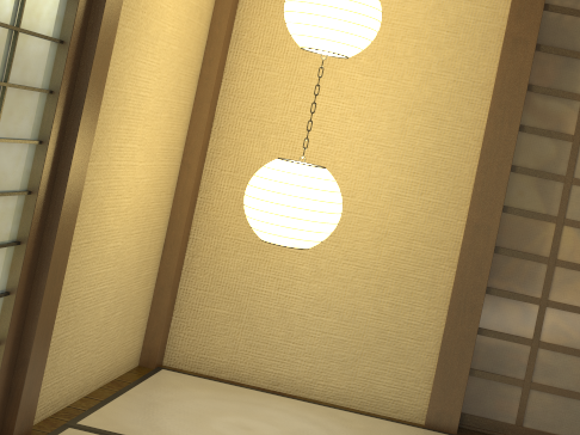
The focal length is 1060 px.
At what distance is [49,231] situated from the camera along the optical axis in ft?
10.8

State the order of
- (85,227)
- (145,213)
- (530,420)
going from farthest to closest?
(530,420)
(145,213)
(85,227)

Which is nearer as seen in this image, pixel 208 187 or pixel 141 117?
pixel 141 117

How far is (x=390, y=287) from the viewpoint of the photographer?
454 centimetres

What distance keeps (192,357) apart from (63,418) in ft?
3.33

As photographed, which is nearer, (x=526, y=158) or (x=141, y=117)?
(x=141, y=117)

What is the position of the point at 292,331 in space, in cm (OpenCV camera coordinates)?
(2, 49, 462)

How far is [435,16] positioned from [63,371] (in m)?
2.06

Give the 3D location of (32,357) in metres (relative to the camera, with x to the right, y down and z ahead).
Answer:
(-0.77, 0.42, 3.35)

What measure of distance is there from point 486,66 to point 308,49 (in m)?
0.90

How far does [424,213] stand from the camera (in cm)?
449

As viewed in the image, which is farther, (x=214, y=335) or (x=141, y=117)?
(x=214, y=335)

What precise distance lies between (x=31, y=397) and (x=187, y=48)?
1557 mm

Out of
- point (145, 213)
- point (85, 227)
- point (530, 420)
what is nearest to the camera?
point (85, 227)

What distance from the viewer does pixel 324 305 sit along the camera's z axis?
4591mm

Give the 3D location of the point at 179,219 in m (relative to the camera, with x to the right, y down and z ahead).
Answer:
(-0.46, 0.00, 4.59)

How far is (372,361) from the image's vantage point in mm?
4567

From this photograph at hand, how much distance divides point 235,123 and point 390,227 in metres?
0.81

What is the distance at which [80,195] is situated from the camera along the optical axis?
341 centimetres

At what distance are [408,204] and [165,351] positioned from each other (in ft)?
4.05

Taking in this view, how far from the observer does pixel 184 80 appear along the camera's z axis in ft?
14.3

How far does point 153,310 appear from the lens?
463 cm

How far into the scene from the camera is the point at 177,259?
460cm
